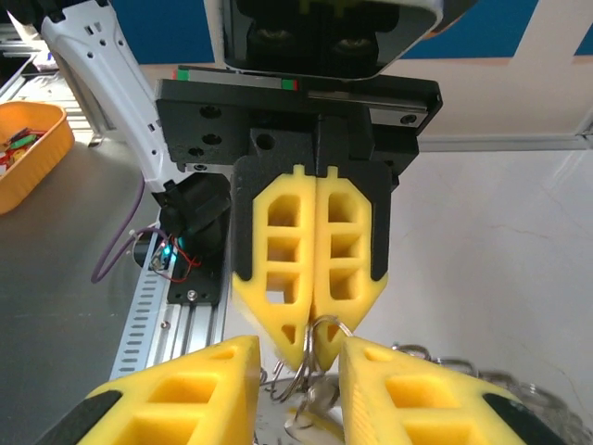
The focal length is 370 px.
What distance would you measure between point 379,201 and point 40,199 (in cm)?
67.6

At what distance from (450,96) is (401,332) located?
492mm

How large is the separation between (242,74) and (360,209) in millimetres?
60

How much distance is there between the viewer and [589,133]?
2.494 feet

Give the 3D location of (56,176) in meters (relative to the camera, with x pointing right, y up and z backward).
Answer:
(-0.428, 0.083, -0.650)

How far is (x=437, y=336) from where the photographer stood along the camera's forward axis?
456mm

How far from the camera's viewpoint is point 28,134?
698mm

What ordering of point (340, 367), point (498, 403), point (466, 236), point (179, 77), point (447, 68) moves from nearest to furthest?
point (498, 403)
point (340, 367)
point (179, 77)
point (466, 236)
point (447, 68)

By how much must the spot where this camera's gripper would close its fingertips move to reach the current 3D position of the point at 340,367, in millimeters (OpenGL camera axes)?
(10, -4, 1)

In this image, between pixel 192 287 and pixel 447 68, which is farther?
pixel 447 68

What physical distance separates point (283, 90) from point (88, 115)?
2.378 ft

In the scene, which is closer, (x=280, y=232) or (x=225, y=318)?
(x=280, y=232)

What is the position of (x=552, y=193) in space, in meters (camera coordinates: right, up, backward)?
(0.438, 0.050, -0.612)

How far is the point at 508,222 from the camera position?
0.573 m

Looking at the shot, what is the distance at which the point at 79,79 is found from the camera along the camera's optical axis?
65.9 centimetres

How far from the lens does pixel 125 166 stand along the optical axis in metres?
0.665

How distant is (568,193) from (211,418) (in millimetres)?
736

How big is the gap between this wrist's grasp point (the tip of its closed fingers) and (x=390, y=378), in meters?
0.030

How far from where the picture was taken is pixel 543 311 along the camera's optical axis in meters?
0.475

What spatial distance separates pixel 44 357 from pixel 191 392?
490 mm

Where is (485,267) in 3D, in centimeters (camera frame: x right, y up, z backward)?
(27.5, -6.5, -52.0)

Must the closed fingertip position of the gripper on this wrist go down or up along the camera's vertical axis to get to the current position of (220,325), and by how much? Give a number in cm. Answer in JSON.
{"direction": "down", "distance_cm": 10.0}

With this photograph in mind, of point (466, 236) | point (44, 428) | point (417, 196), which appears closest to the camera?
point (44, 428)

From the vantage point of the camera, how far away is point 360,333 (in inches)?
18.16

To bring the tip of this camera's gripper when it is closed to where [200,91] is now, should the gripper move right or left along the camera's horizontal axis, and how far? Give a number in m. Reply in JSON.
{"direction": "left", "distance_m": 0.031}

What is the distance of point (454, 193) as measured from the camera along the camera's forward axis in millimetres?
615

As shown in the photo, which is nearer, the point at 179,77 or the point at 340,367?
the point at 340,367
